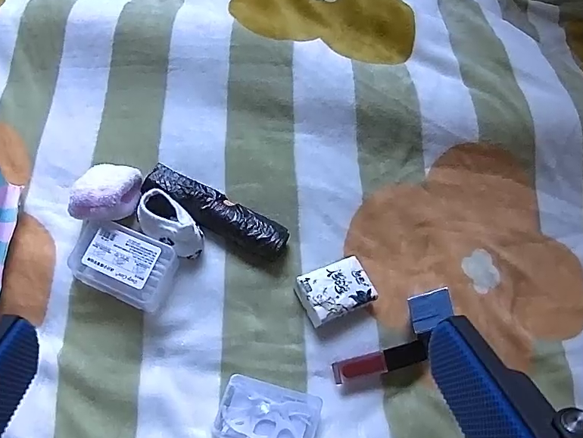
Question: teleop here, will the pink puff fit between the pads at 0.1 m open?
(A) Yes
(B) No
Answer: (A)

Question: Checking: how far is the red lipstick from my camera right now?
(A) 0.689 m
(B) 1.319 m
(C) 0.359 m
Answer: (C)

Question: Hey, which is nearer the camera, the patterned tissue pack or the bed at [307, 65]?
(A) the patterned tissue pack
(B) the bed
Answer: (A)

Question: Which is nearer to us in this shot, the blue block or the black roll?
(A) the black roll
(B) the blue block
Answer: (B)

